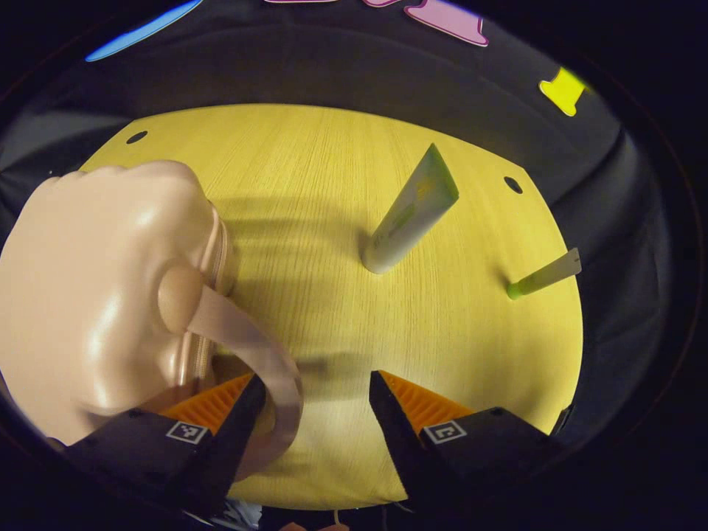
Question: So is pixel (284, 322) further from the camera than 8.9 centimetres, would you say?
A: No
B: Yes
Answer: B

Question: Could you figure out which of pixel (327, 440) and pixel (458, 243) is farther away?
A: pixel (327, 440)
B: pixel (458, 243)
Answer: B

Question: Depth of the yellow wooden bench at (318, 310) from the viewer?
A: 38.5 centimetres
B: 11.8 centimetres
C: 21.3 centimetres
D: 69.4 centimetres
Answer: C

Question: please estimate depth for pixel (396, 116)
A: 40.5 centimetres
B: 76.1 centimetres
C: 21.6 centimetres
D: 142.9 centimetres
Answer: A

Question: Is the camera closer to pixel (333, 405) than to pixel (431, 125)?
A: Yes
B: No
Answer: A

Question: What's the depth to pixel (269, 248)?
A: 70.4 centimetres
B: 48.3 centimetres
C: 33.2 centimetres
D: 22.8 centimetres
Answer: D

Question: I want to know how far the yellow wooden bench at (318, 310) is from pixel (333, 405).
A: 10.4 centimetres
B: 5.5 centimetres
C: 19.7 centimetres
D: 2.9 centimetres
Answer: A

